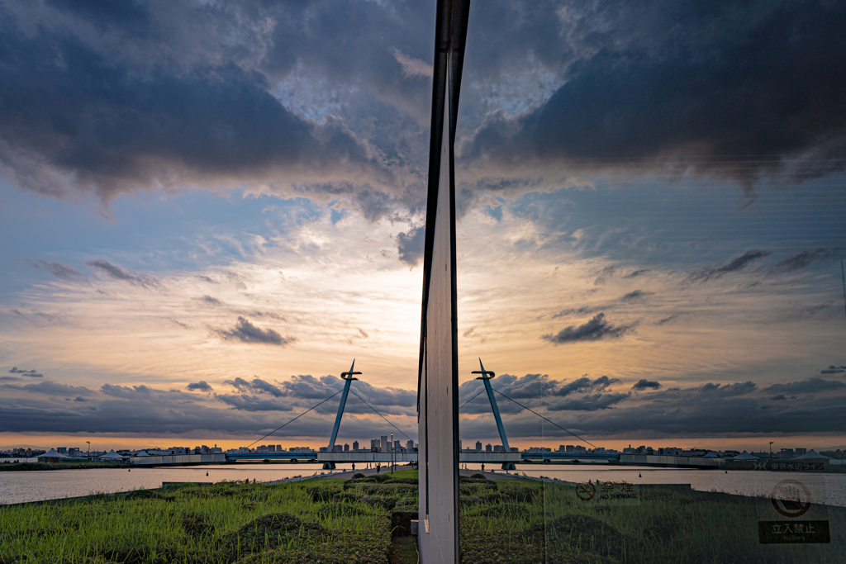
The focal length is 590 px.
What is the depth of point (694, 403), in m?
1.900
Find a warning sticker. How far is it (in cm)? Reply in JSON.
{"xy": [795, 515], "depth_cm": 158.4}
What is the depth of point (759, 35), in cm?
175.9
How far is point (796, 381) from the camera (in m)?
1.659
